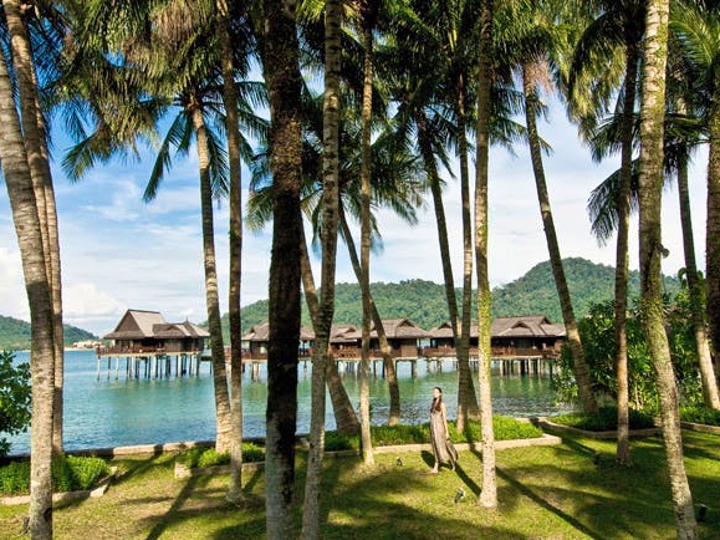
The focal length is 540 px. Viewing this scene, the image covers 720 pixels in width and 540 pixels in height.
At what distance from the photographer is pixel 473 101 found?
49.1 feet

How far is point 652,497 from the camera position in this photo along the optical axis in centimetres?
844

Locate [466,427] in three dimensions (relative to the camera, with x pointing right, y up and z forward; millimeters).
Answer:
(2703, -3968, 13442)

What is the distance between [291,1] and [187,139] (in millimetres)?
10484

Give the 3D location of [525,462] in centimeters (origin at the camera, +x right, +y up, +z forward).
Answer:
(341, -396, 1096)

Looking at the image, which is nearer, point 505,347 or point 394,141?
point 394,141

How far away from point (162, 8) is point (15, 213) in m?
6.20

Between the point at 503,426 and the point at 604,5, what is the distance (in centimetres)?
974

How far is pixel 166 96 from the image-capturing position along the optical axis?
39.8 ft

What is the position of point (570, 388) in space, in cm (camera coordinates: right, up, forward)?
(638, -360, 1610)

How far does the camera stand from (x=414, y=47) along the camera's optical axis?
13040mm

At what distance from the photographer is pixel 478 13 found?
10598 millimetres

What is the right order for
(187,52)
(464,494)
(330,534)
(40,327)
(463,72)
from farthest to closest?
(463,72), (187,52), (464,494), (330,534), (40,327)

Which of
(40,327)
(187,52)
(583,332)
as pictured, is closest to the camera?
(40,327)

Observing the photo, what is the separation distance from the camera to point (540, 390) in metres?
39.5

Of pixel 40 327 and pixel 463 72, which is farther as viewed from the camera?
pixel 463 72

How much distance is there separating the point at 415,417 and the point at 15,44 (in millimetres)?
21309

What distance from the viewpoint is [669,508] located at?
786 centimetres

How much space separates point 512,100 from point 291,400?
42.9ft

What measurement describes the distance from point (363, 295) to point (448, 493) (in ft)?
15.2

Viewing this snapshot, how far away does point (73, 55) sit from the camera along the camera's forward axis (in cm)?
1109

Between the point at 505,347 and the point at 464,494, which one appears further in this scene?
the point at 505,347

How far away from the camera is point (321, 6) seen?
1171 cm
